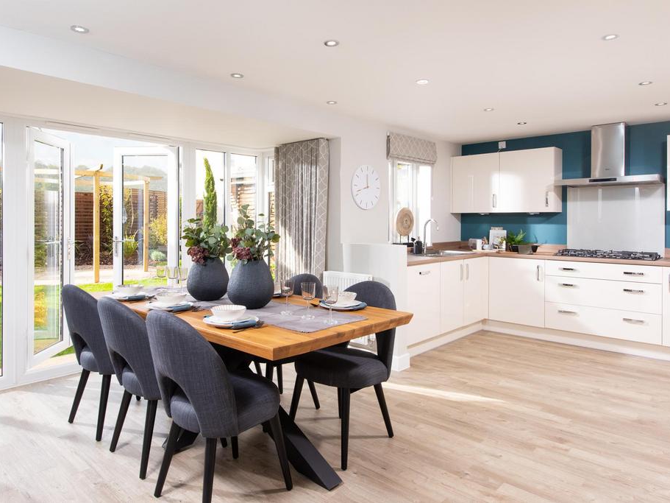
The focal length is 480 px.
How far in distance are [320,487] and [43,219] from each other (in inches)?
124

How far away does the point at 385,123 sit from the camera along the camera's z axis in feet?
16.5

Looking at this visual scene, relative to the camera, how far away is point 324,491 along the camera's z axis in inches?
88.2

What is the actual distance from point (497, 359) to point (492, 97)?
2.35 meters

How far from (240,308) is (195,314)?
0.37m

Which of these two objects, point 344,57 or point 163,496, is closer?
point 163,496

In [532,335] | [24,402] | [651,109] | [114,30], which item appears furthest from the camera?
[532,335]

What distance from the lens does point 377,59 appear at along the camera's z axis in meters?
3.09

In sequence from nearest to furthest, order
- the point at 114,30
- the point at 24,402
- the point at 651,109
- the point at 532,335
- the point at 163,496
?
the point at 163,496, the point at 114,30, the point at 24,402, the point at 651,109, the point at 532,335

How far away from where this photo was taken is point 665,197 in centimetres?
493

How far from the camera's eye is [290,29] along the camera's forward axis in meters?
2.61

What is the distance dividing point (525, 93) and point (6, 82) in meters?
3.69

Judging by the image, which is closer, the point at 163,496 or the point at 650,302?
the point at 163,496

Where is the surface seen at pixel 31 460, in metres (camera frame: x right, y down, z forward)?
(-1.61, 1.11, 2.49)

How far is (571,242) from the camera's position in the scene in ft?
18.3

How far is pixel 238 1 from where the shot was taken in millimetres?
2295

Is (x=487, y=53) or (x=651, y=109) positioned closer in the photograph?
(x=487, y=53)

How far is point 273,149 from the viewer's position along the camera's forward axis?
5.22 meters

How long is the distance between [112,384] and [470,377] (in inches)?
113

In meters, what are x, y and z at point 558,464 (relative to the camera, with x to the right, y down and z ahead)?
(1.17, 1.12, 2.52)

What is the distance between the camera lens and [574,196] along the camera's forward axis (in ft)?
18.2

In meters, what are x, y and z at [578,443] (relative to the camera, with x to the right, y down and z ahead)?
(1.40, 1.10, 2.76)

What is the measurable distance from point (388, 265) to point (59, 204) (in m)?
2.93
